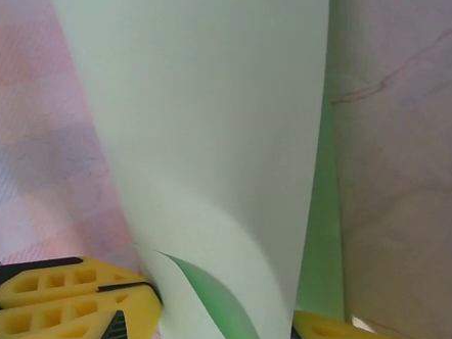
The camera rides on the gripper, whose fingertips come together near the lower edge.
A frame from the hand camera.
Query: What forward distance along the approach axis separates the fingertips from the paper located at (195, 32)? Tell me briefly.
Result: Still 3.0 cm.
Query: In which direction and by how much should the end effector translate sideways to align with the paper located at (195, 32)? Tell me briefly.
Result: I'd say 0.1 cm to the left.
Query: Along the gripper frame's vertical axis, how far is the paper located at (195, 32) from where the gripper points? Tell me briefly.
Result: Approximately 6.2 cm up.
